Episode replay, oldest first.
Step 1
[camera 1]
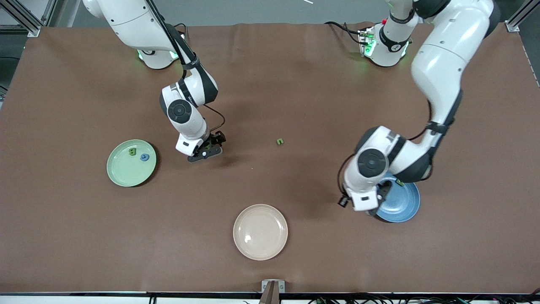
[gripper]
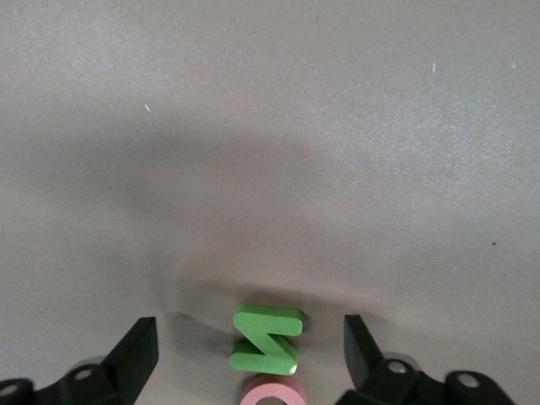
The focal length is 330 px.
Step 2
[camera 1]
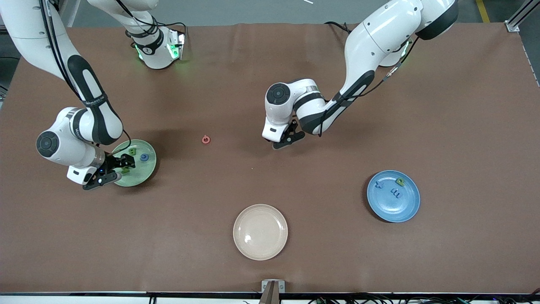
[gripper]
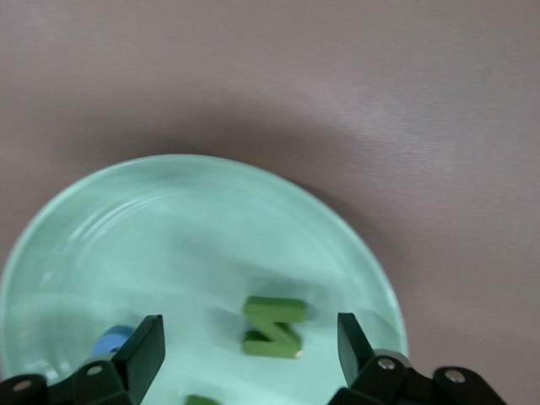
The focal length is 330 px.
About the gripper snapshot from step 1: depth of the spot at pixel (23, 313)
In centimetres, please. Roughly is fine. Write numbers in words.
sixteen centimetres
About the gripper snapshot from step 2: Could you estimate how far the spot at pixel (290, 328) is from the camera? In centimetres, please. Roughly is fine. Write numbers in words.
seventeen centimetres
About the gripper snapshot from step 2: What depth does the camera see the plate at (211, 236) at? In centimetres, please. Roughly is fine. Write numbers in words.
sixteen centimetres
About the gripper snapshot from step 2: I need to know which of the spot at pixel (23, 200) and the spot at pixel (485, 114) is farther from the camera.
the spot at pixel (23, 200)
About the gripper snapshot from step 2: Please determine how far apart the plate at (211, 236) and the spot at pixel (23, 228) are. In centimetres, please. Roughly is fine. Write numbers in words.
eleven centimetres
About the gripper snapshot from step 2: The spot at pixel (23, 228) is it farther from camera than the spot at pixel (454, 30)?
yes
